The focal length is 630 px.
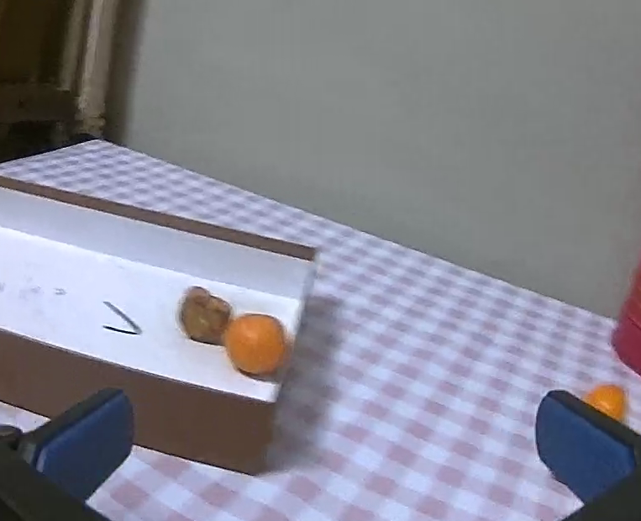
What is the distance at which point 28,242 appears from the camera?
1.570 feet

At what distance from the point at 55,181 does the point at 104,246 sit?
0.632 feet

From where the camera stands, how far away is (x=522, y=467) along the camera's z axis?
34.0cm

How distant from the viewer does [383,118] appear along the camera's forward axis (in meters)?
0.679

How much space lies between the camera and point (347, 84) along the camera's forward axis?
2.264ft

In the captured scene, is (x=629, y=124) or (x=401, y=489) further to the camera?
(x=629, y=124)

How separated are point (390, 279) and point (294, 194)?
0.232 metres

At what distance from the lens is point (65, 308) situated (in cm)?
40.1

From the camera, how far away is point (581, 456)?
0.113 metres

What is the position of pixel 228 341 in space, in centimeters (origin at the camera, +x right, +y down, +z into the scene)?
(-5.7, 4.9, 37.8)

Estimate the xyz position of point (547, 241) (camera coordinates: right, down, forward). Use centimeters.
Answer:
(23.6, -1.9, 62.4)

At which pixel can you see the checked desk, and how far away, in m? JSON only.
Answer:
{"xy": [419, 349], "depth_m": 0.454}

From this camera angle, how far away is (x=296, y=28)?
0.703 metres

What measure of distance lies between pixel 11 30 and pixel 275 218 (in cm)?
44.3

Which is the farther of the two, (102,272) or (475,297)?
(475,297)

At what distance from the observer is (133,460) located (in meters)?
0.289

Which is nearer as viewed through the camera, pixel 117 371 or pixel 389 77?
pixel 117 371

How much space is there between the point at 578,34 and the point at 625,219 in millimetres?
192
